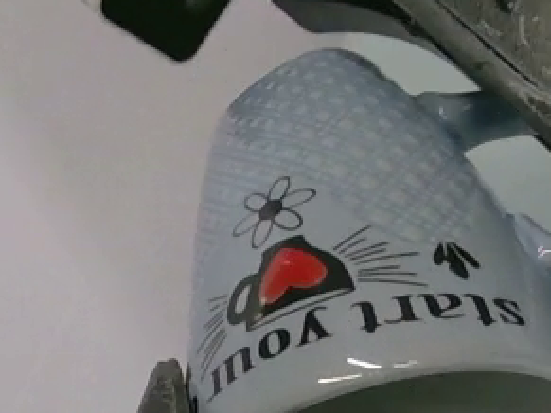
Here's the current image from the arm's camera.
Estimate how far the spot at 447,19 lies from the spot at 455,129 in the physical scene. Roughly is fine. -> 19 millimeters
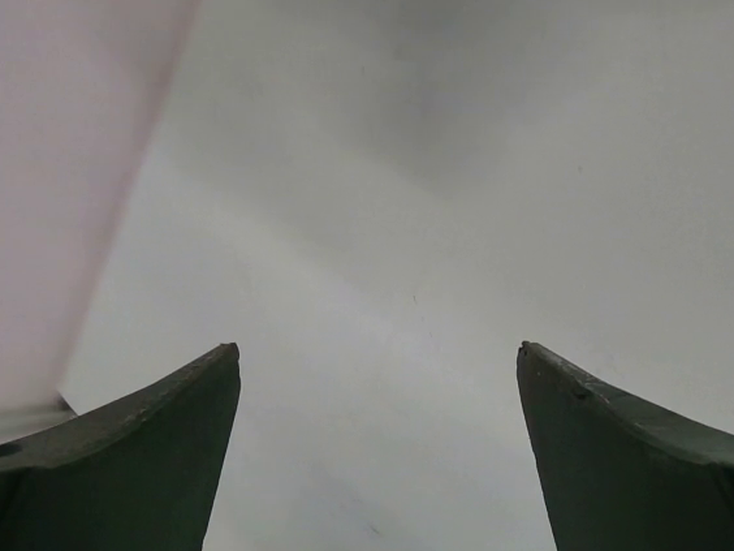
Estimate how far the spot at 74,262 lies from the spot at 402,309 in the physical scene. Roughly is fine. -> 430 millimeters
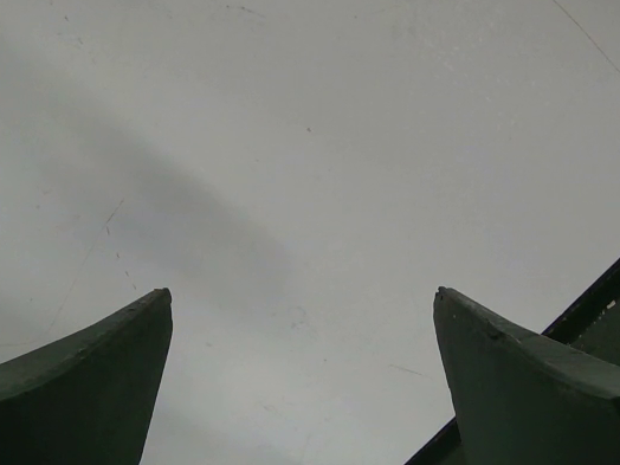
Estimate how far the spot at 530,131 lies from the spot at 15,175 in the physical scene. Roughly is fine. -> 362 millimeters
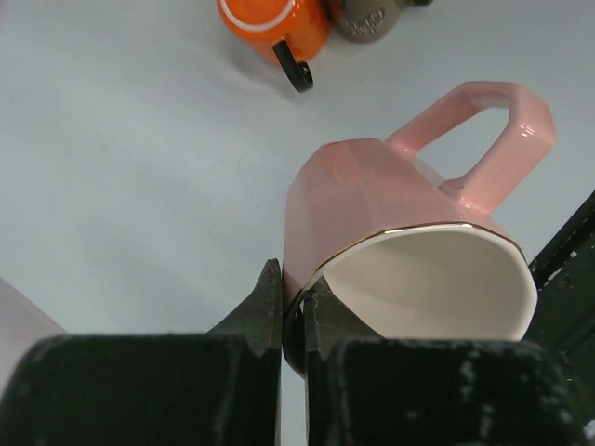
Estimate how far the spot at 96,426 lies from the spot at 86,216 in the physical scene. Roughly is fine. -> 542 millimeters
